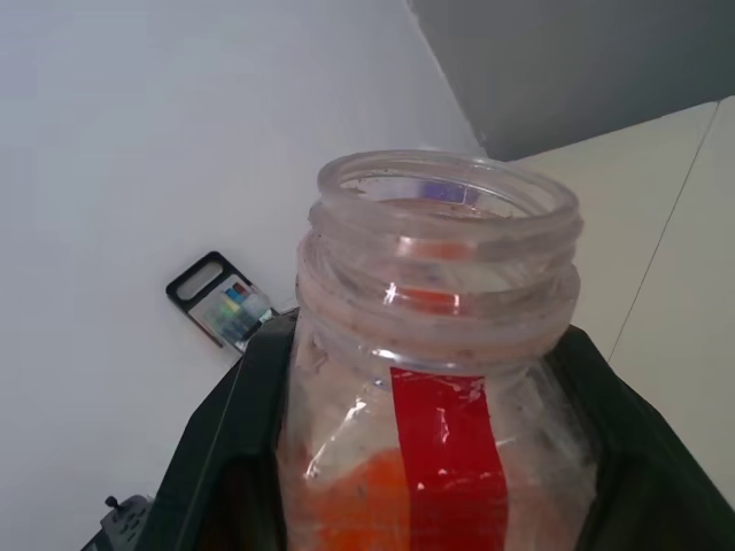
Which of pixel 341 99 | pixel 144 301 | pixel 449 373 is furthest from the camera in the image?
pixel 341 99

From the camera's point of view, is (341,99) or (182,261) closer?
(182,261)

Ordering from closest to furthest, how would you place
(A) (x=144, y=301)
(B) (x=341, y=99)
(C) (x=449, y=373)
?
(C) (x=449, y=373) < (A) (x=144, y=301) < (B) (x=341, y=99)

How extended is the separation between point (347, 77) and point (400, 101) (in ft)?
0.345

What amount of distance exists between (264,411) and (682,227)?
1.461 feet

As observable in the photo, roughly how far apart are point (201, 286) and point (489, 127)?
0.628m

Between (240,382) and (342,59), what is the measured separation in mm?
783

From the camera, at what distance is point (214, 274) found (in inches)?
21.65

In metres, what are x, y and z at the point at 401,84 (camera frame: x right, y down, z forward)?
(0.059, -0.344, 0.805)

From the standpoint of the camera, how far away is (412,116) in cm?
81.3

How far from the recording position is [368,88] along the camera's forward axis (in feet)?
2.522

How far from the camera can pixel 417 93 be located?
2.703 feet

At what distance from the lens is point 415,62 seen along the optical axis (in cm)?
82.5

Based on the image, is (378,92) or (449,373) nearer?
(449,373)

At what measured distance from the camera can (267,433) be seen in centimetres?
6.0

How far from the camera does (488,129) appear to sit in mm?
882

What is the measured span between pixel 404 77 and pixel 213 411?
2.750 feet

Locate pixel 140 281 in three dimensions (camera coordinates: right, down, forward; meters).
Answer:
(-0.258, 0.005, 0.512)

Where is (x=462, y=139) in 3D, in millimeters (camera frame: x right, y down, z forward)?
(183, -269, 882)

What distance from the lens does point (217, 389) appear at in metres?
0.071

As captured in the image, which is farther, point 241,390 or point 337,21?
point 337,21

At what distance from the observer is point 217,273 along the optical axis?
552mm

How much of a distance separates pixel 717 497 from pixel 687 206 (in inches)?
17.52
